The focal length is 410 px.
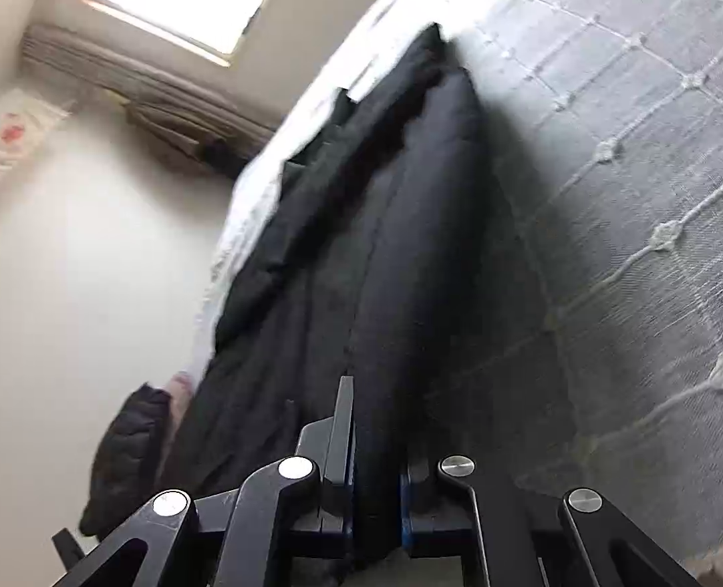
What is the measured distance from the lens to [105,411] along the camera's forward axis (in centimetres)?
151.3

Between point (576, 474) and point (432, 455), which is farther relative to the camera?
point (576, 474)

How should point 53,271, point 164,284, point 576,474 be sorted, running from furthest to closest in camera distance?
point 164,284, point 53,271, point 576,474

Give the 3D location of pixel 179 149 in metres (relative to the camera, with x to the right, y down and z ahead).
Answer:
(-1.166, -0.904, 2.344)

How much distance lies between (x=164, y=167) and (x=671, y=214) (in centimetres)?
281.1

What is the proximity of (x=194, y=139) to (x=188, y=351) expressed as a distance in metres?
1.35

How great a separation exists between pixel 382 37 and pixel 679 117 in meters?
0.86

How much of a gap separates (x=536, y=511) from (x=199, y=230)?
2.55 metres

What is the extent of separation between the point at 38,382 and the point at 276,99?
7.482 feet

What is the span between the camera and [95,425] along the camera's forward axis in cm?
145.0

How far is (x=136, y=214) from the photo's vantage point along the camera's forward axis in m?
2.13

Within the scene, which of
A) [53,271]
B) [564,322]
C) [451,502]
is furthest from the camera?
[53,271]

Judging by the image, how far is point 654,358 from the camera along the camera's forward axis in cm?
13.1

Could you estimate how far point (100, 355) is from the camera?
1629 mm

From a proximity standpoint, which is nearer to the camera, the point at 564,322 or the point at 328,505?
the point at 328,505

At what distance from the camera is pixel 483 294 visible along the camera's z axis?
23.3cm

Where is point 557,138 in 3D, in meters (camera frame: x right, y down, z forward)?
(0.123, -0.097, 0.227)

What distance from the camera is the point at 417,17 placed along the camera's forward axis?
0.66 metres

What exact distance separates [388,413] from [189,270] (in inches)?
90.37

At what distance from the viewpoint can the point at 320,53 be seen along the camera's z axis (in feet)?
7.80

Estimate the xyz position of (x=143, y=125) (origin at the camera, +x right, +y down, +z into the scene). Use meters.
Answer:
(-1.434, -1.078, 2.273)

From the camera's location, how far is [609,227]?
0.17 meters

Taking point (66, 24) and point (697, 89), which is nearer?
point (697, 89)
